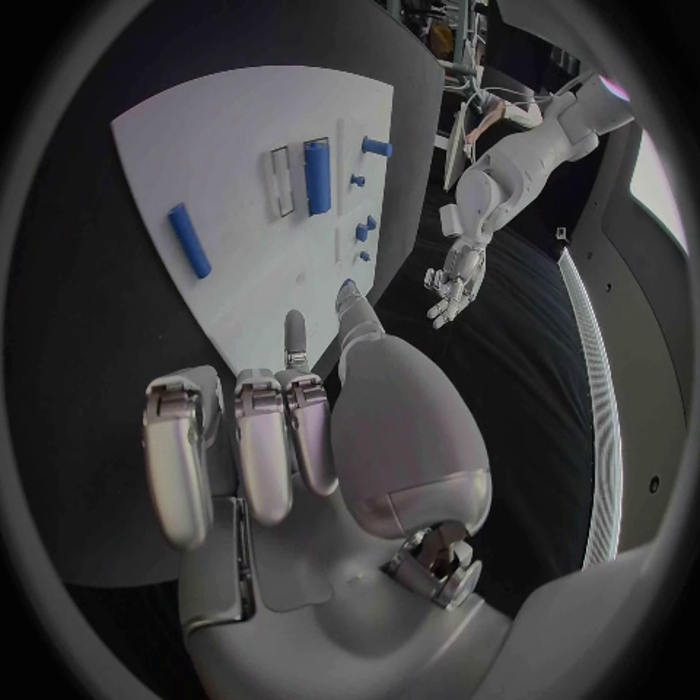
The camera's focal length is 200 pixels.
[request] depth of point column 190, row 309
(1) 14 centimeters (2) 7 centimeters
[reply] 1
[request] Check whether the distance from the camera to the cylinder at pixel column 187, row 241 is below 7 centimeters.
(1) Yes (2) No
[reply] 2
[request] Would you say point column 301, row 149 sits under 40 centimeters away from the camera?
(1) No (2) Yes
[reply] 2
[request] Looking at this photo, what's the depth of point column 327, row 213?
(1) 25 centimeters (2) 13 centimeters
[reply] 1
